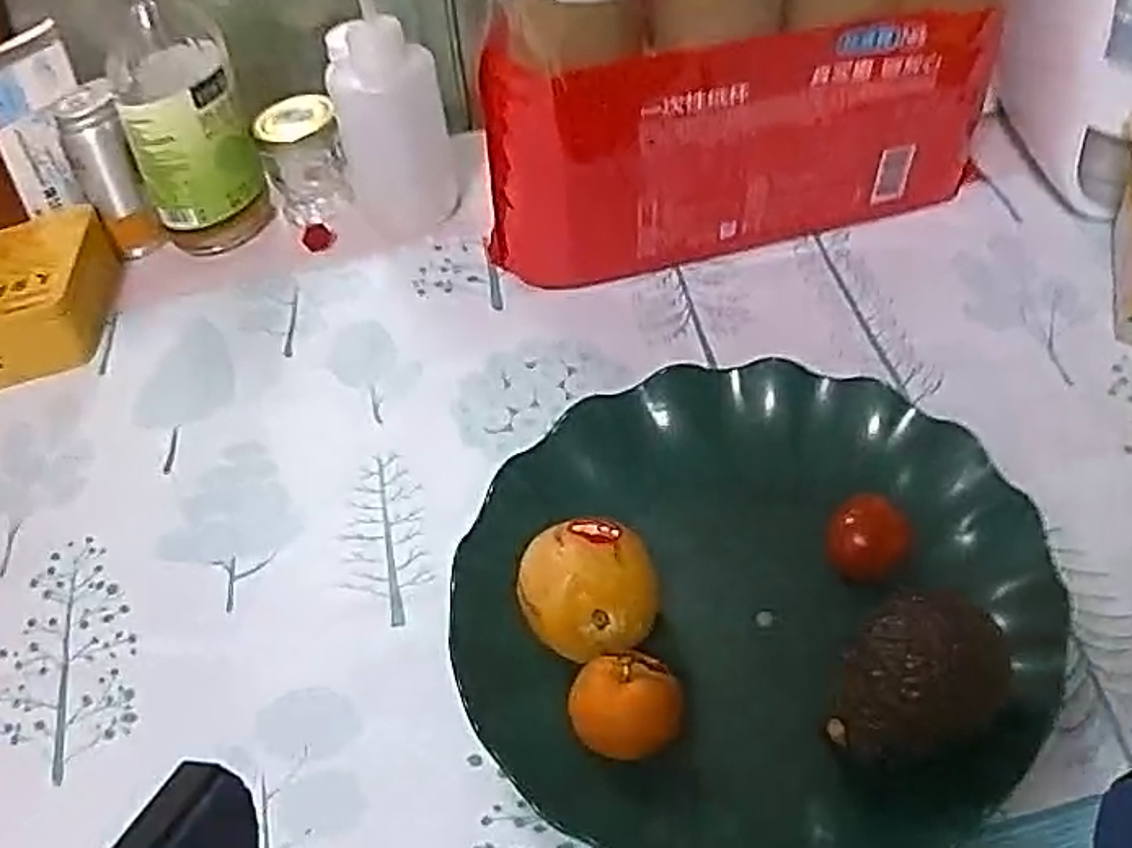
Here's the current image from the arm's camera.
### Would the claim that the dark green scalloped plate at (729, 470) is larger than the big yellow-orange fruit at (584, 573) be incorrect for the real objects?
no

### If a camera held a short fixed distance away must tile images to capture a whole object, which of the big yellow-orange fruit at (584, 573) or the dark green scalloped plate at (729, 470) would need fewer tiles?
the big yellow-orange fruit

